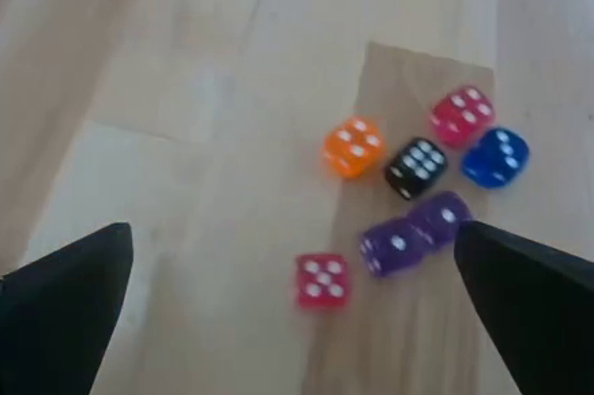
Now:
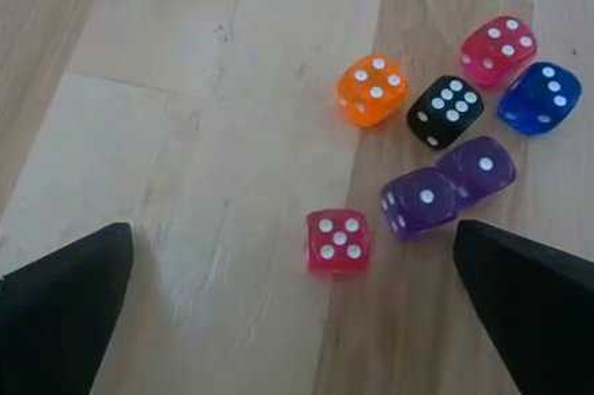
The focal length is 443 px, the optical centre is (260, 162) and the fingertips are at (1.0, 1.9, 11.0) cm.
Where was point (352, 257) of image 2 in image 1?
[334, 295]
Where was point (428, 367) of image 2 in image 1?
[397, 391]
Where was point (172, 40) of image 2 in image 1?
[179, 94]
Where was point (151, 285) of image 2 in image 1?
[156, 314]
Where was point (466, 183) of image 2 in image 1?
[432, 231]
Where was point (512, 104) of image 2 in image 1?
[473, 161]
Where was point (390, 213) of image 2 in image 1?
[367, 256]
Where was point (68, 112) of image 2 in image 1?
[87, 156]
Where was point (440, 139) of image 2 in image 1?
[412, 192]
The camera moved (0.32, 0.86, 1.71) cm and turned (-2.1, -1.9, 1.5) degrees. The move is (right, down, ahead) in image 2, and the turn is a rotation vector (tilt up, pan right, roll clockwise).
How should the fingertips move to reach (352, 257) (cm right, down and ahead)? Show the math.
Match in image 1: (334, 295)
Lens distortion: small
Corrected for the turn = (334, 295) rotated by (2.1, 1.9, -1.5) degrees = (352, 276)
Shift in y = 276 − 257 = 19 px
Pixels from centre = 276 − 162 = 114 px
Depth = (focal length × move down − pixels from centre × move ahead) ÷ shift = (443 × 0.86 − 114 × 1.71) ÷ 19 = (380.98 − 194.94) ÷ 19 = 186.04 ÷ 19 = 9.8 cm
Right of the camera = (x − centre x) × depth ÷ focal length = (352 − 260) × 9.8 ÷ 443 = 2.0 cm
Down from the camera = (y − centre y) × depth ÷ focal length = (257 − 162) × 9.8 ÷ 443 = 2.1 cm
From the fingertips = (right, down, depth) − fingertips = (2.0, 2.1, 9.8) − (1.0, 1.9, 11.0) = (1.0, 0.2, -1.2) cm
Between the fingers? yes
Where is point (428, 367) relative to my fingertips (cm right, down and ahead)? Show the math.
Match in image 1: (397, 391)
Lens distortion: small
Corrected for the turn = (397, 391) rotated by (2.1, 1.9, -1.5) degrees = (416, 369)
Shift in x = 416 − 428 = -12 px
Pixels from centre = 416 − 260 = 156 px
Depth = (focal length × move right − pixels from centre × move ahead) ÷ shift = (443 × 0.32 − 156 × 1.71) ÷ (-12) = (141.76 − 266.76) ÷ (-12) = -125 ÷ (-12) = 10.4 cm
Right of the camera = (x − centre x) × depth ÷ focal length = (428 − 260) × 10.4 ÷ 443 = 3.9 cm
Down from the camera = (y − centre y) × depth ÷ focal length = (367 − 162) × 10.4 ÷ 443 = 4.8 cm
From the fingertips = (right, down, depth) − fingertips = (3.9, 4.8, 10.4) − (1.0, 1.9, 11.0) = (2.9, 2.9, -0.6) cm
Between the fingers? no
